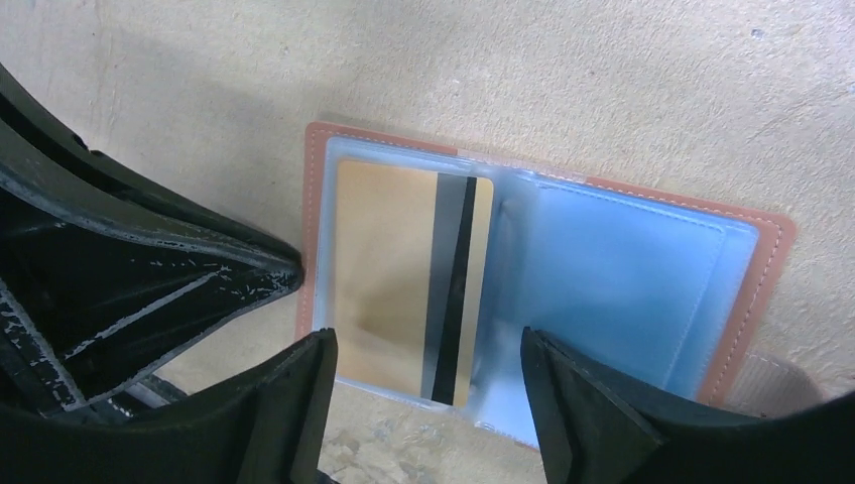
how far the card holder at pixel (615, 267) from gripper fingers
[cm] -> 6.4 centimetres.
